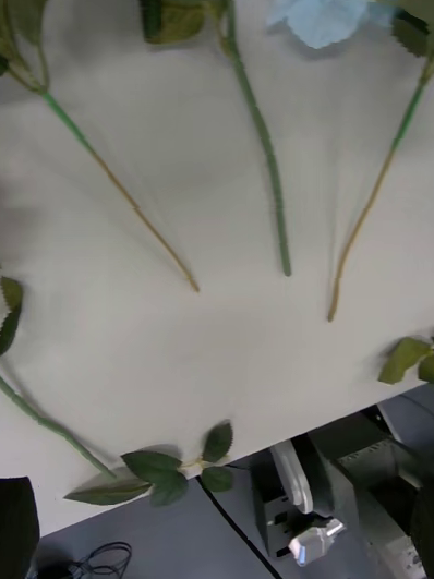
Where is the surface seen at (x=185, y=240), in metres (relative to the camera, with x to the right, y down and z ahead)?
(-0.021, -0.034, 0.294)

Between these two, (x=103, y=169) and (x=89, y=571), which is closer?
(x=103, y=169)

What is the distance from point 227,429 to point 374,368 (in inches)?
6.31

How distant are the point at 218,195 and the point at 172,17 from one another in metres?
0.107

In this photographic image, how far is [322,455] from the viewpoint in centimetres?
63.3

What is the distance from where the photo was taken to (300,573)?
2242 millimetres

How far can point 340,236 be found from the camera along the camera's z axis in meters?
0.332

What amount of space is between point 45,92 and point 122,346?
17.9cm

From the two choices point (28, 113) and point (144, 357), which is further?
point (144, 357)

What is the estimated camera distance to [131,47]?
0.226 metres

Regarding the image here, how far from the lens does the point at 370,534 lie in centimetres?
47.0

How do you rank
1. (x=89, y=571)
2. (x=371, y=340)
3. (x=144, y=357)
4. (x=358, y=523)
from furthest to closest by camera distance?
1. (x=89, y=571)
2. (x=358, y=523)
3. (x=371, y=340)
4. (x=144, y=357)

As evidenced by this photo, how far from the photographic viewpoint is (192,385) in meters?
0.366

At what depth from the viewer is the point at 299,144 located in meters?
0.282

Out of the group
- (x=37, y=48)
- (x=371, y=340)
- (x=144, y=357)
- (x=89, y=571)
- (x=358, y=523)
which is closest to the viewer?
(x=37, y=48)

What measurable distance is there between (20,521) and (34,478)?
31.1cm

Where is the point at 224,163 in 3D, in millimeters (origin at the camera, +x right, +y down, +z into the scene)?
(5, -82, 274)

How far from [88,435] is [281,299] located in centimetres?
19.5

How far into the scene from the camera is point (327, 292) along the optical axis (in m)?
0.358

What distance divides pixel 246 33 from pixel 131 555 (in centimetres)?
196.4

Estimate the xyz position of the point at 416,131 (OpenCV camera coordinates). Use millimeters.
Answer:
(146, -116, 304)

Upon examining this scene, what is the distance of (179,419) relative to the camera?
38.2 cm

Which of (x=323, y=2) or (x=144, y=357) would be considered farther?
(x=144, y=357)
